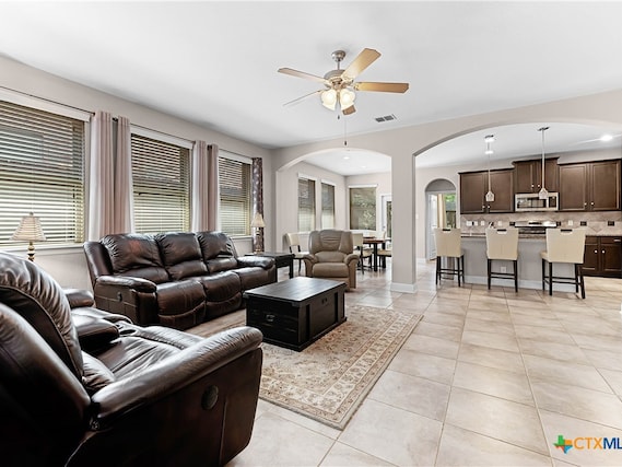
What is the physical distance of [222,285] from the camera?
3626mm

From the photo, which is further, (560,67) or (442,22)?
(560,67)

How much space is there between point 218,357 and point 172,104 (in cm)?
389

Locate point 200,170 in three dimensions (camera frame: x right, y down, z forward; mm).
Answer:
(-1751, -999, 4772)

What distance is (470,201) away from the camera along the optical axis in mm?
7877

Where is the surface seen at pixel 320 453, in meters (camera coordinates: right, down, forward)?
(0.05, 1.11, 1.56)

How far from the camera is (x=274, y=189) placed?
6541mm

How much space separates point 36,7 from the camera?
2.18 m

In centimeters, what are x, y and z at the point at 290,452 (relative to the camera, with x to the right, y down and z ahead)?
(-11, 111, 156)

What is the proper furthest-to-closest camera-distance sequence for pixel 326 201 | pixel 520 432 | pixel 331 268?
pixel 326 201, pixel 331 268, pixel 520 432

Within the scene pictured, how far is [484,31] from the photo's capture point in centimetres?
263

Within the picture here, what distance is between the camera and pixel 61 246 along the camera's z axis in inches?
127

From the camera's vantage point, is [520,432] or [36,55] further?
[36,55]

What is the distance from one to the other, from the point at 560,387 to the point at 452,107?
3528 mm

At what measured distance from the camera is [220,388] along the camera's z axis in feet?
4.03

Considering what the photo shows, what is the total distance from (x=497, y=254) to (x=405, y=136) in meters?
2.50

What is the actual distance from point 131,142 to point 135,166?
310mm

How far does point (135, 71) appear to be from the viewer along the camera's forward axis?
3133 mm

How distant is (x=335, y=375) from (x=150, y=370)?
5.25 ft

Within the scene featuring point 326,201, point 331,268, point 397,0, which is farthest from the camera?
point 326,201

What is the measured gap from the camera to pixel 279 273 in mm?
6774

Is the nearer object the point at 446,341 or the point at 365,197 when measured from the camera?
the point at 446,341

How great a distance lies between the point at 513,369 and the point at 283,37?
3.28 m
